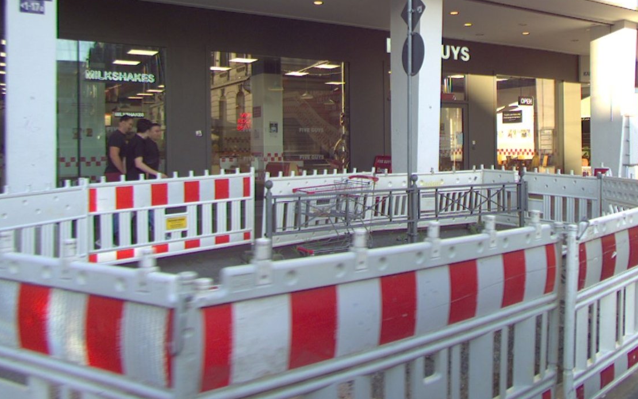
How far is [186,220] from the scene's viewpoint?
11.2 metres

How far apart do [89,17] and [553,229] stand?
28.4ft

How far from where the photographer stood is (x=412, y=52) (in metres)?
7.80

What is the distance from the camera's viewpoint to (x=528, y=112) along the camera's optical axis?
18633mm

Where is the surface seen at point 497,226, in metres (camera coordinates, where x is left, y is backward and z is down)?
(-2.90, -9.16, 0.42)

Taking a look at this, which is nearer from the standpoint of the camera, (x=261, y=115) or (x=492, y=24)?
(x=492, y=24)

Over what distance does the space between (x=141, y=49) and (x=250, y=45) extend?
217 centimetres

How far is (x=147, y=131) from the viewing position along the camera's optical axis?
8.65 meters

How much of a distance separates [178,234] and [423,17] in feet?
17.7

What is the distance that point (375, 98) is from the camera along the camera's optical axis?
13.3m

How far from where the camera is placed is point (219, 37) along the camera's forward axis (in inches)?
447

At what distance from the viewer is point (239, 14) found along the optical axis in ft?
37.9

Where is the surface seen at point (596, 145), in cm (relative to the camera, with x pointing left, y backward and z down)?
(-659, -1309, -122)

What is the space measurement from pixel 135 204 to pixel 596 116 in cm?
1085

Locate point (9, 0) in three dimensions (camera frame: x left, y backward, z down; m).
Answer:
(3.46, -6.46, -2.15)

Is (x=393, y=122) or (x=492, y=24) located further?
(x=492, y=24)

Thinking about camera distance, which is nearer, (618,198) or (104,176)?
(618,198)

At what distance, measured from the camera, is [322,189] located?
8.11 metres

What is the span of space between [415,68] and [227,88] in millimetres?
11292

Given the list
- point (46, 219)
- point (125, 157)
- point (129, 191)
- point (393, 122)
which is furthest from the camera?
point (393, 122)

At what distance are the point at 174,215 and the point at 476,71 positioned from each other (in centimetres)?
869

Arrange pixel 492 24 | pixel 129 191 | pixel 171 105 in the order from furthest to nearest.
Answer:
pixel 492 24
pixel 171 105
pixel 129 191

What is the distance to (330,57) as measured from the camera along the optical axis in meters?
12.6
